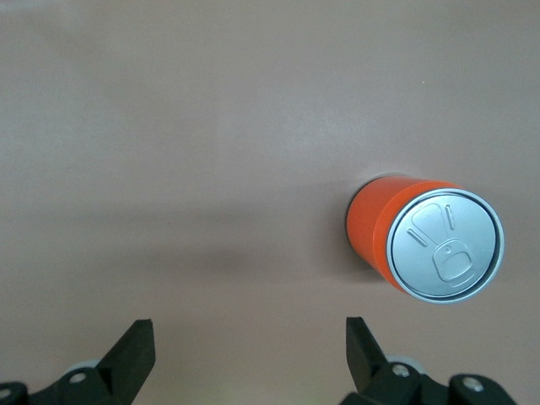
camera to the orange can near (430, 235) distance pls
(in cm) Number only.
44.3
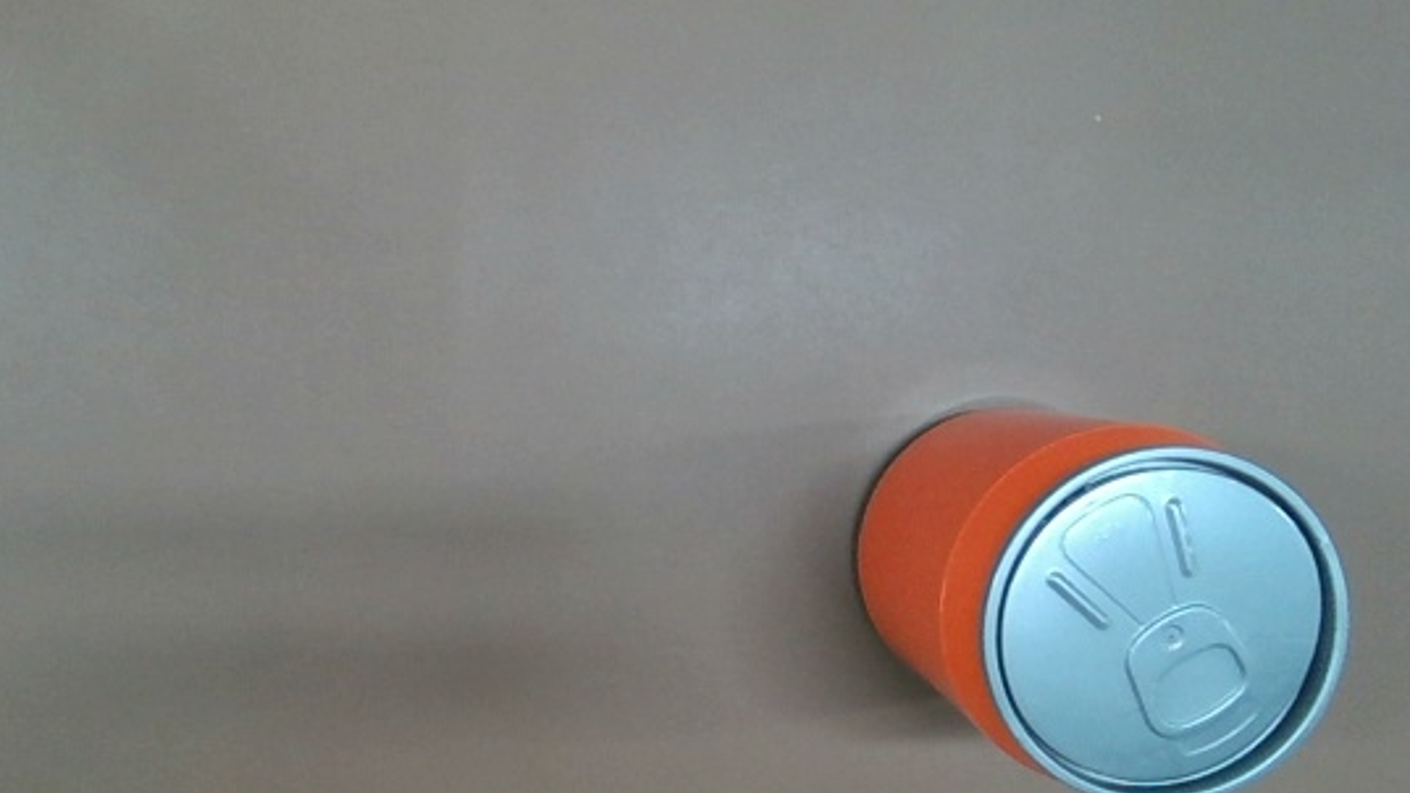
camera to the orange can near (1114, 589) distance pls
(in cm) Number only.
44.4
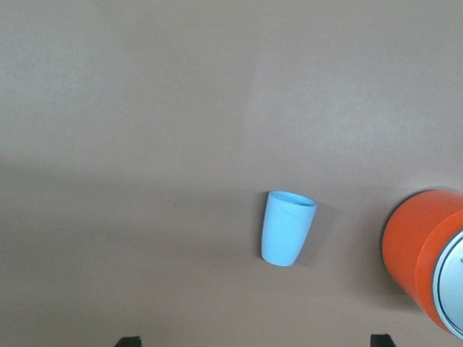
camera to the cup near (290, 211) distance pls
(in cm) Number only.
58.0
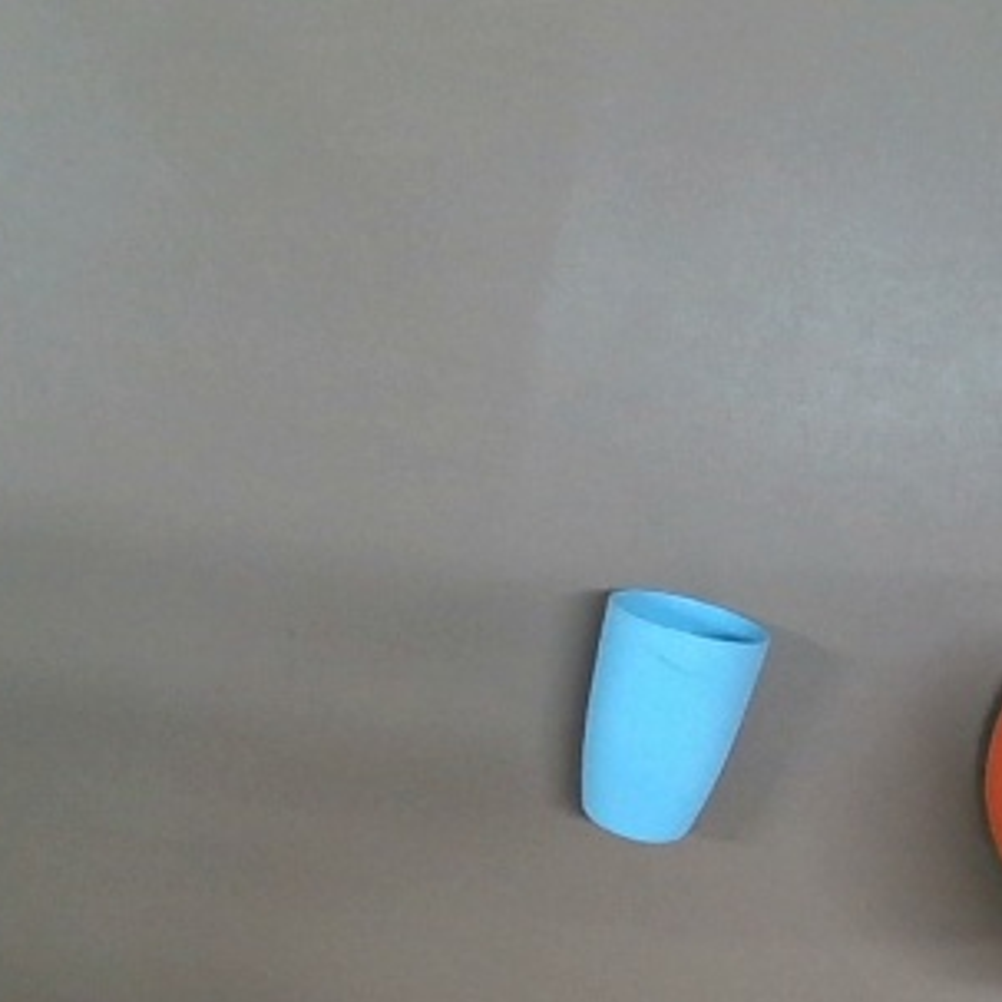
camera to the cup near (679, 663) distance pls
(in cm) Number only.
57.3
